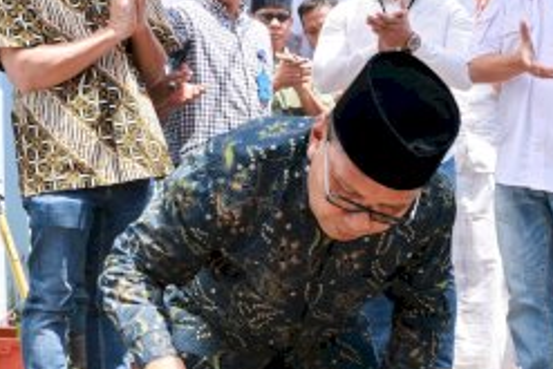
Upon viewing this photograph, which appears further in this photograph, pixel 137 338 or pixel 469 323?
pixel 469 323

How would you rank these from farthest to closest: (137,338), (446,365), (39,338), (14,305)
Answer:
(14,305), (446,365), (39,338), (137,338)

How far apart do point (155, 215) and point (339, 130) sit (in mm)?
610

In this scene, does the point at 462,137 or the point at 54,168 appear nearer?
the point at 54,168

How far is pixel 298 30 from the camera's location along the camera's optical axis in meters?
7.13

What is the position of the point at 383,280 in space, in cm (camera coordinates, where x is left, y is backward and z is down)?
(-26, -308, 24)

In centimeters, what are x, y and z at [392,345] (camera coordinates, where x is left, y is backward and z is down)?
(-29, -316, 41)

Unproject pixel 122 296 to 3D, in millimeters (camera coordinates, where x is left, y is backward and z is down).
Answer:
(366, -2988, 266)

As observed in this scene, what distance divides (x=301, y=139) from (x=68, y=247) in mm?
1644

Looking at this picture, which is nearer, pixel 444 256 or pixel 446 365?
pixel 444 256

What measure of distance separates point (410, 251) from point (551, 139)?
2.00 m

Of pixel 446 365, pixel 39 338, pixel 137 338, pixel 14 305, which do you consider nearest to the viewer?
pixel 137 338

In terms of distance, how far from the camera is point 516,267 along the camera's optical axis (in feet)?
16.2

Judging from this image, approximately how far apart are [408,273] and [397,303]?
0.42ft

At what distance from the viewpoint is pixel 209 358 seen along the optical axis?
3145 mm

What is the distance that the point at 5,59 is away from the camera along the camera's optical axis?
172 inches

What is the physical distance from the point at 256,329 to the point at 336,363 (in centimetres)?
26

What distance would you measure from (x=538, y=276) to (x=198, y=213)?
2276 mm

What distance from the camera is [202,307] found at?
3187 mm

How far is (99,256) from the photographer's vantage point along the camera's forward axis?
4600mm

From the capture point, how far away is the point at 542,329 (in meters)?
4.88

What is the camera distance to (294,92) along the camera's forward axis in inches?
233

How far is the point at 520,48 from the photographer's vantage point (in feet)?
16.0
